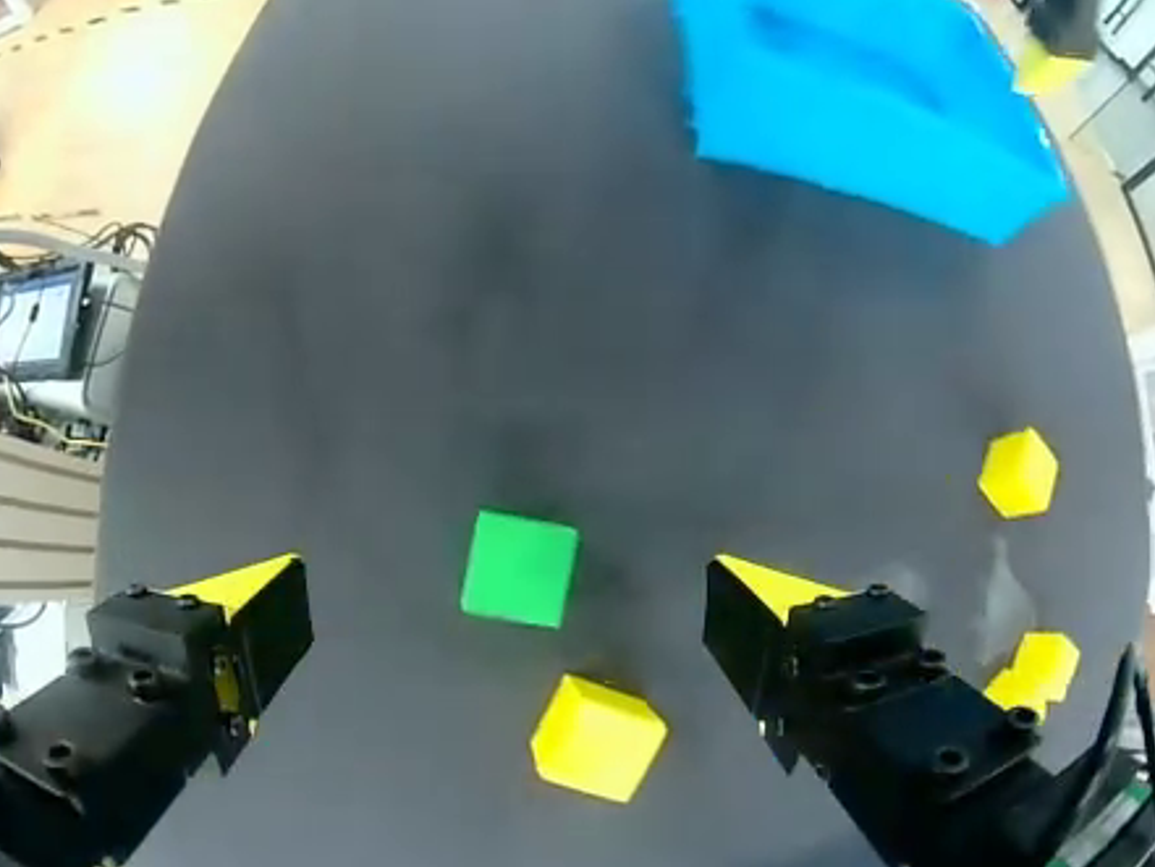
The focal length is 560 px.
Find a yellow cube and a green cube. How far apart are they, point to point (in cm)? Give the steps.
Yellow cube: at (595, 734), depth: about 13.6 cm
Green cube: at (519, 569), depth: about 15.0 cm
Gap across the image: about 5.5 cm
Depth gap = 15.0 - 13.6 = 1.4 cm
Distance = sqrt(gap across the image^2 + depth gap^2) = sqrt(5.5^2 + 1.4^2) = 5.7 cm
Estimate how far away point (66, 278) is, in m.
0.538
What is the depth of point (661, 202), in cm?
22.0
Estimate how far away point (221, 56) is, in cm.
101.0
